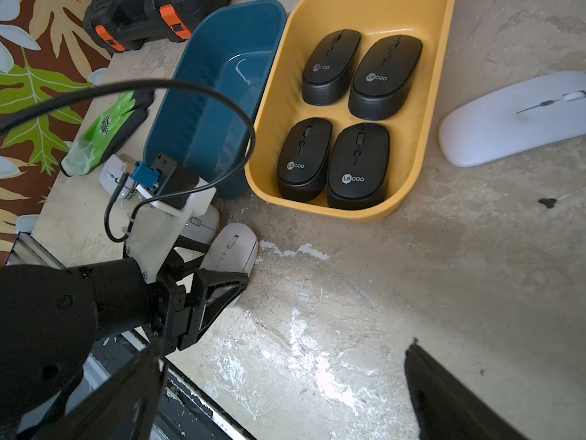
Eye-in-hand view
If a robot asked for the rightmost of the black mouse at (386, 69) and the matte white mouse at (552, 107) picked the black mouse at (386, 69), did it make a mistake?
yes
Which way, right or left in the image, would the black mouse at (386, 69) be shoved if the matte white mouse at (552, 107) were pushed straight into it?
left
